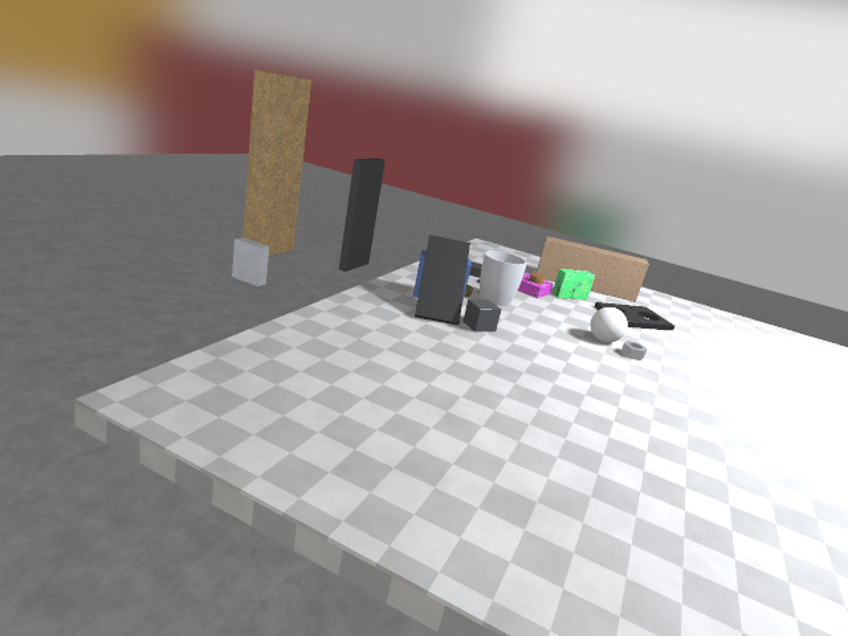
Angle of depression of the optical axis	22 degrees
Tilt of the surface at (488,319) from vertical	0 degrees
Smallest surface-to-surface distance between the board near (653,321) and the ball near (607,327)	3.0 inches
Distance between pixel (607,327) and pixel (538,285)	8.1 inches
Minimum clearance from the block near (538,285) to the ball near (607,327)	5.9 inches
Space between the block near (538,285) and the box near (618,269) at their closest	2.9 inches
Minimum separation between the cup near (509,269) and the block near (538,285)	2.4 inches
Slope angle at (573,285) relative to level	90 degrees
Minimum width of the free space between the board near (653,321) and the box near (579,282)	1.4 inches
